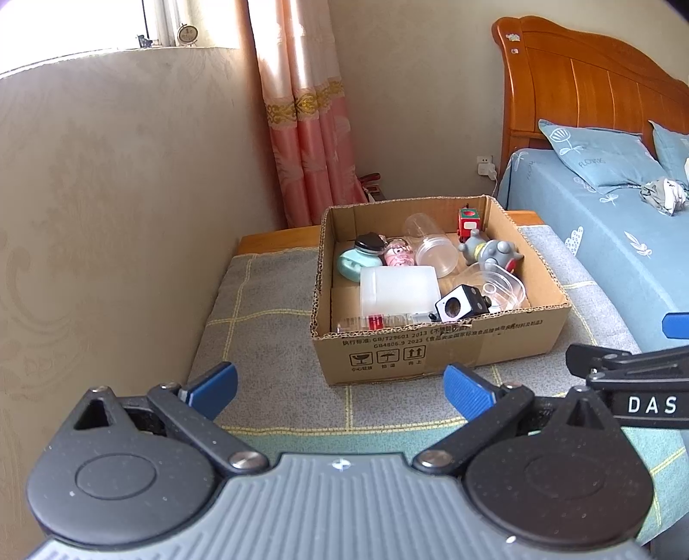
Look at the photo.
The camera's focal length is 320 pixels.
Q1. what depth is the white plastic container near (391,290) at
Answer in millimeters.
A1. 328 mm.

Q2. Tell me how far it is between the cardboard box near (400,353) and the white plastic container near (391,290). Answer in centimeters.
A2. 7.2 cm.

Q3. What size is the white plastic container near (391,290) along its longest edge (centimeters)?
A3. 8.3 cm.

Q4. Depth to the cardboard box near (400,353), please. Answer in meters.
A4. 0.282 m.

